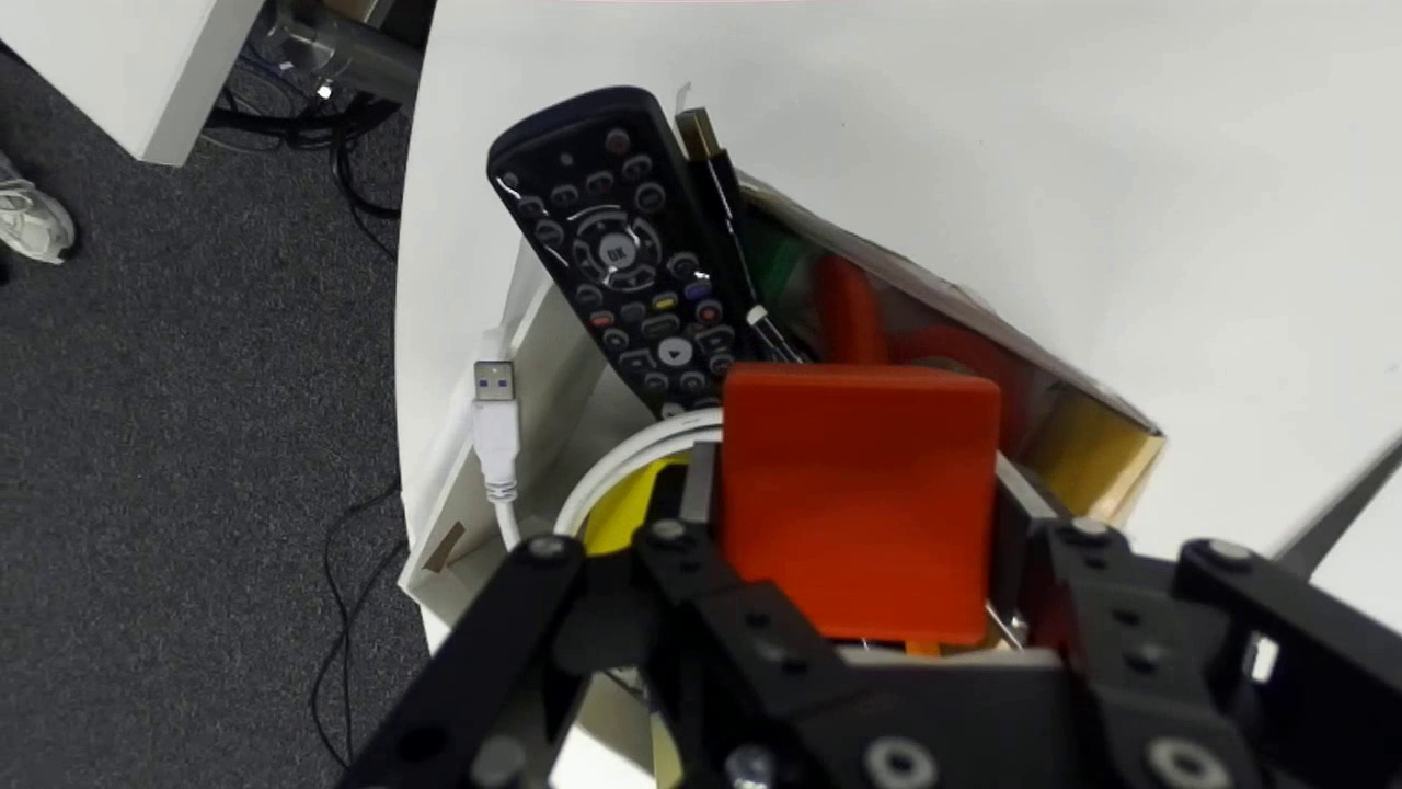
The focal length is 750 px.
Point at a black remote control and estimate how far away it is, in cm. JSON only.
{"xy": [586, 162], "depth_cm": 19.2}
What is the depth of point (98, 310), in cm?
139.4
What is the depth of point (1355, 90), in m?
0.256
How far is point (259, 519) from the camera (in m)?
1.362
